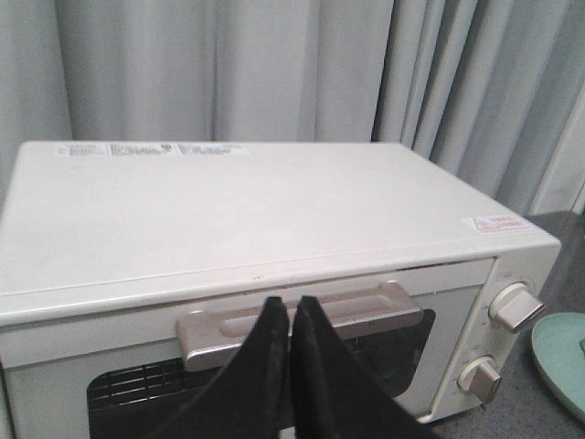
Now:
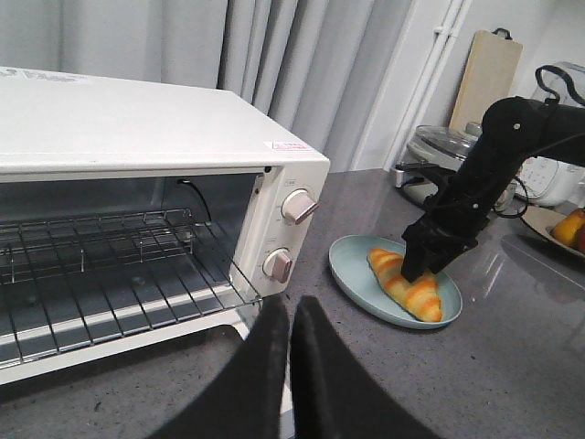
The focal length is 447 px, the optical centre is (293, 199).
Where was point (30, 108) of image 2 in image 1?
[186, 197]
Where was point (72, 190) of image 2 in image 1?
hidden
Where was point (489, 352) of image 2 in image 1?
out of view
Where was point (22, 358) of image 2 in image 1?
out of view
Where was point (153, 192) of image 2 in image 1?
hidden
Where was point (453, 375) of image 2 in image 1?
out of view
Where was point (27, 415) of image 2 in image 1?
out of view
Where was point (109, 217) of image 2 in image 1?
hidden
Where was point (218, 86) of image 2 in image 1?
[376, 133]
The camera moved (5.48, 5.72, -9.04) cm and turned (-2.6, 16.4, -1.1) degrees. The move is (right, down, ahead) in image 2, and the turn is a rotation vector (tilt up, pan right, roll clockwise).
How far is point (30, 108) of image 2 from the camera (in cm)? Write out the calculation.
In image 1: (186, 197)
Lens distortion: small
Without the rotation = (186, 197) rotated by (2.6, -16.4, 1.1) degrees = (36, 171)
Shift in y = 171 - 108 = 63 px
Pixels from centre = 171 - 199 = -28 px
Depth = (focal length · move down - pixels from centre · move ahead) / shift = (447 · 5.72 - (-28) · (-9.04)) / 63 = (2556.84 - 253.12) / 63 = 2303.72 / 63 = 36.6 cm
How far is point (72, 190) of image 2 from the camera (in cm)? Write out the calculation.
In image 1: hidden, so can't triangulate
Depth by eye ≈ 56.0 cm
